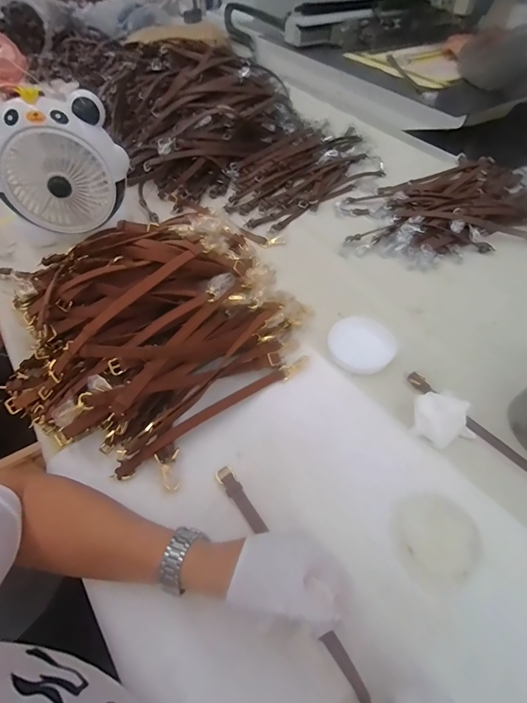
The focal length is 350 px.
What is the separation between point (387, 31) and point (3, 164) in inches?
64.34

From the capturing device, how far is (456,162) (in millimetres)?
1053

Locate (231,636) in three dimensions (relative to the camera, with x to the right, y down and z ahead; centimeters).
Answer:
(-3.2, 28.0, 34.5)

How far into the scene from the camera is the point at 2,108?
1.941 feet

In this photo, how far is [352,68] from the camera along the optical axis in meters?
1.274

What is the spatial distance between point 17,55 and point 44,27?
0.486 m

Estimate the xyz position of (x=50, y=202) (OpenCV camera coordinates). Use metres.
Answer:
(-0.438, -0.305, 0.723)

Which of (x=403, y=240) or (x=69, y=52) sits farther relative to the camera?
(x=69, y=52)

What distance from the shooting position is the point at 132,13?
1.651 m

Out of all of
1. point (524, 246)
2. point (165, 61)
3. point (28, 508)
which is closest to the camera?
point (28, 508)

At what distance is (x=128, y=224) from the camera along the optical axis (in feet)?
2.101

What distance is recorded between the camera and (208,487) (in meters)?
0.461

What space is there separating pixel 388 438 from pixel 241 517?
0.233 meters

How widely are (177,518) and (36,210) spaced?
2.213ft

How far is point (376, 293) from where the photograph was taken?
2.422 feet

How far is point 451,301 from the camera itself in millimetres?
708

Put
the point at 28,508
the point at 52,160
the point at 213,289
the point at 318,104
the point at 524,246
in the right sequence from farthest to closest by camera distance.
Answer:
1. the point at 318,104
2. the point at 524,246
3. the point at 52,160
4. the point at 213,289
5. the point at 28,508

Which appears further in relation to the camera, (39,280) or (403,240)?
(403,240)

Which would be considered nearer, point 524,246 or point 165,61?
point 524,246

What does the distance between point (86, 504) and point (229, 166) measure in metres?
0.888

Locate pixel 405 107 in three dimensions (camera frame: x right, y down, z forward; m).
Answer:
(0.492, -0.845, 1.218)

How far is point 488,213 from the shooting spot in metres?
0.827

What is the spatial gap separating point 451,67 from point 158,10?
1450mm
